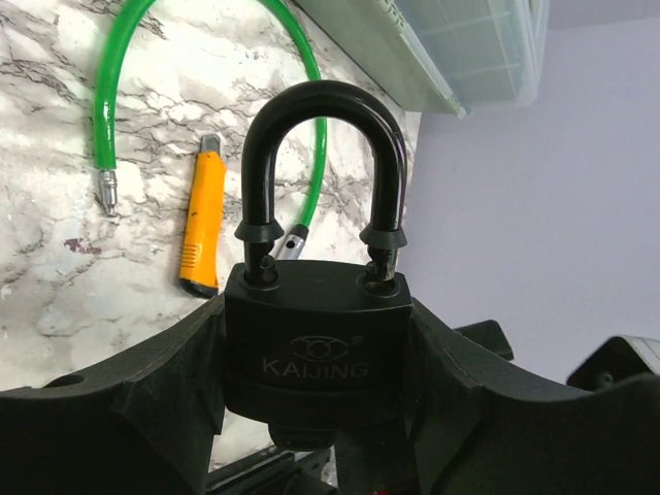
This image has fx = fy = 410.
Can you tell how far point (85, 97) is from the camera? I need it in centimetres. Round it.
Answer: Somewhere near 26 cm.
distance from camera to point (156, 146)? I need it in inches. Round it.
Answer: That's 12 in.
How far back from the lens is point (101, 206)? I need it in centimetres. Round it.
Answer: The depth is 28 cm.
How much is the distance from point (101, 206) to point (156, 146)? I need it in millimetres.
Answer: 64 mm or so.
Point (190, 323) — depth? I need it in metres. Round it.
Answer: Roughly 0.11 m.
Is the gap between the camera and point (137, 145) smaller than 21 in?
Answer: Yes
